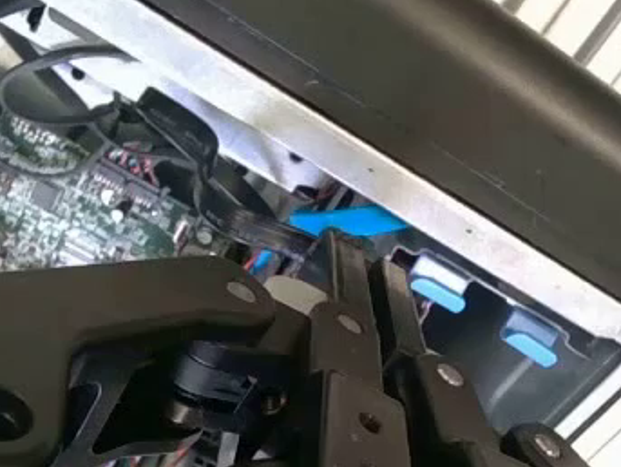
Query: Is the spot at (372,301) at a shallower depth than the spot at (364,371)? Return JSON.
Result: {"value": false}
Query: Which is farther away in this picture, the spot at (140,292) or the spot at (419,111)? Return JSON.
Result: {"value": "spot at (419,111)"}
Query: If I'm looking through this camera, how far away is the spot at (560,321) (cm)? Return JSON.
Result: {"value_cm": 19.7}
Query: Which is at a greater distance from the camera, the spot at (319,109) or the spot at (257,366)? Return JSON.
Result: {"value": "spot at (319,109)"}
